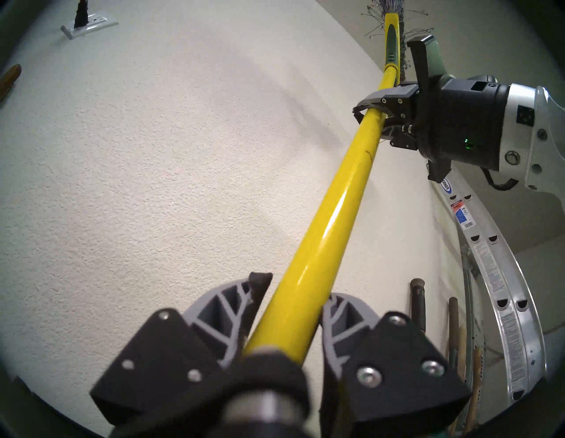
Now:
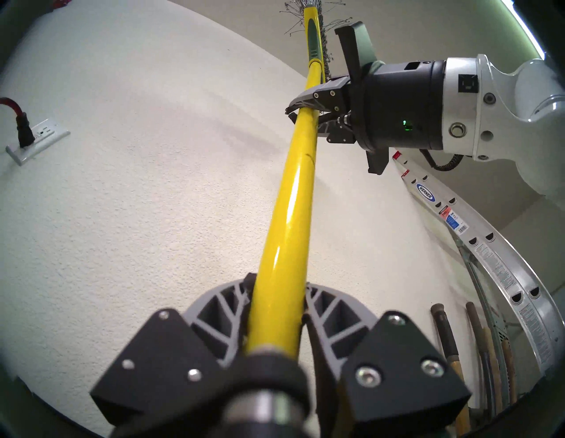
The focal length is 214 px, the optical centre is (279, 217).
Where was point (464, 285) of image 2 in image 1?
[453, 279]
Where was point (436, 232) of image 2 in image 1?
[442, 223]
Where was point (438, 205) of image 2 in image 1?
[452, 197]
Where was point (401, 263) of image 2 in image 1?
[394, 230]
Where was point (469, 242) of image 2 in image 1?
[471, 238]
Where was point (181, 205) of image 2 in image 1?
[196, 98]
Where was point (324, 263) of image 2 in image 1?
[315, 194]
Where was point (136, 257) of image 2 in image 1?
[145, 122]
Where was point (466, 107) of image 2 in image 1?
moved
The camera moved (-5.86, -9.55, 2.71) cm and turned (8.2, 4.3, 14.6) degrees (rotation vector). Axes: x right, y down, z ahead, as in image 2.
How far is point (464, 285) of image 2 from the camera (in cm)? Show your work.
Match in image 1: (453, 279)
Lens distortion: too large to triangulate
Depth by eye ≈ 89.3 cm
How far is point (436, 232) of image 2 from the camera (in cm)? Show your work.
Match in image 1: (442, 223)
Lens distortion: too large to triangulate
Depth by eye ≈ 109.0 cm
